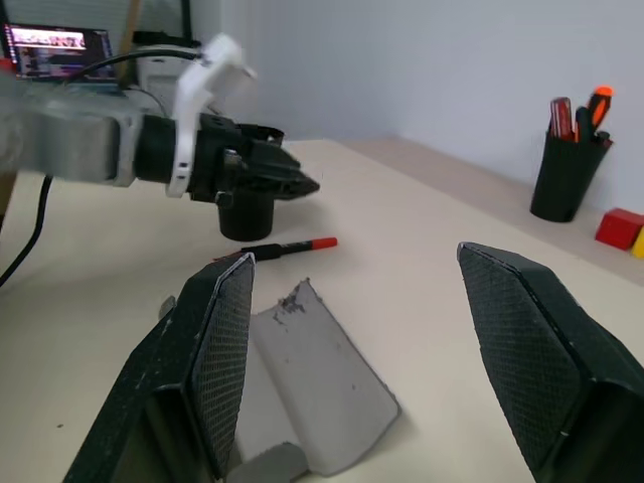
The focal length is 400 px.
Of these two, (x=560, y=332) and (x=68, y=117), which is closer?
(x=560, y=332)

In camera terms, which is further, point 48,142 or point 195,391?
point 48,142

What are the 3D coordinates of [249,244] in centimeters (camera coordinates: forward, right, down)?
(43.6, -7.7, 0.4)

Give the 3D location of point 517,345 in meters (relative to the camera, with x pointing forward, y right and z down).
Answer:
(0.073, 0.037, 0.020)

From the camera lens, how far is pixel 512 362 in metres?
0.075

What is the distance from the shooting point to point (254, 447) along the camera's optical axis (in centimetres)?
21.3

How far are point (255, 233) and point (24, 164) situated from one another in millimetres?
219

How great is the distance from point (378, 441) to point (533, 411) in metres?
0.170

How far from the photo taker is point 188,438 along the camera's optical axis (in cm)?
6.2

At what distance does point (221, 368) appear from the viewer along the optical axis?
0.071 m

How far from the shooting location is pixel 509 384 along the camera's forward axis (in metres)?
0.077

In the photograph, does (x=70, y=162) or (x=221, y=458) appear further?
(x=70, y=162)

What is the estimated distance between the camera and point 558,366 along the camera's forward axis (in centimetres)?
6.2

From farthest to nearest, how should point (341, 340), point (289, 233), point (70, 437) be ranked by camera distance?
point (289, 233) > point (341, 340) > point (70, 437)

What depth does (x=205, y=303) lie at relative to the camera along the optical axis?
0.230 feet

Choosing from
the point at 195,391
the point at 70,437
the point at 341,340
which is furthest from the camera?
the point at 341,340

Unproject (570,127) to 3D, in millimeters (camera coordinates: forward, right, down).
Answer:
(524, 331, -149)

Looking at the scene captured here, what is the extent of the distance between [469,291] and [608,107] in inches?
22.44

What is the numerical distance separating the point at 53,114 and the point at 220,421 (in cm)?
27.4

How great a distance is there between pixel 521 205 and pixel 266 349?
0.498 metres

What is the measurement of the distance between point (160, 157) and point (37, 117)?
0.262ft

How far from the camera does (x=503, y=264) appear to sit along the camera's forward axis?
0.079m

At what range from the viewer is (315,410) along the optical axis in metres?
0.239
